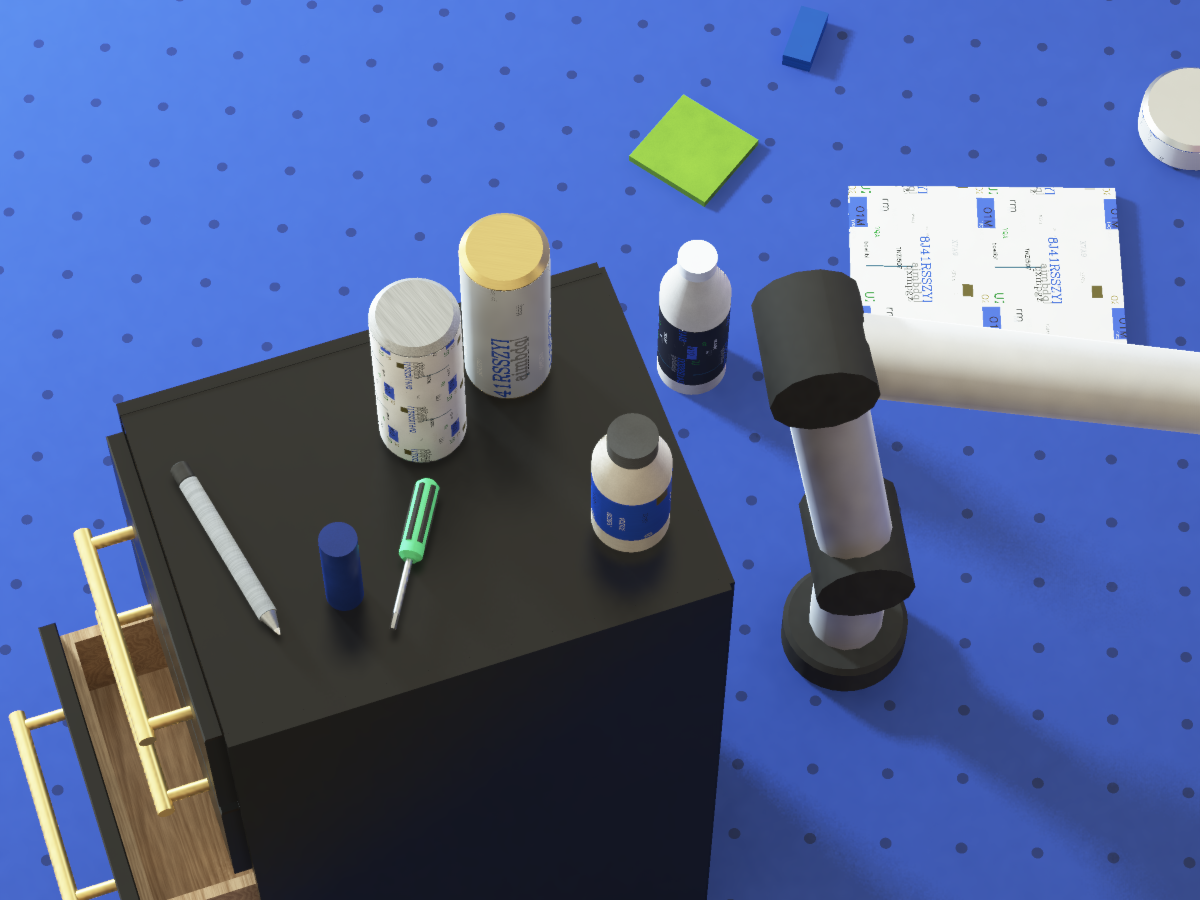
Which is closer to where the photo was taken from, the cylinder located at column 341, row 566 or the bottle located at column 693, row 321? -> the cylinder
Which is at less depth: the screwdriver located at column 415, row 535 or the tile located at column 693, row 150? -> the screwdriver
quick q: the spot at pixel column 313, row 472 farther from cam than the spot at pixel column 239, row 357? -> no
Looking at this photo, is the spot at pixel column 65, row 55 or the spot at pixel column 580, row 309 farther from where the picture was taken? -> the spot at pixel column 65, row 55
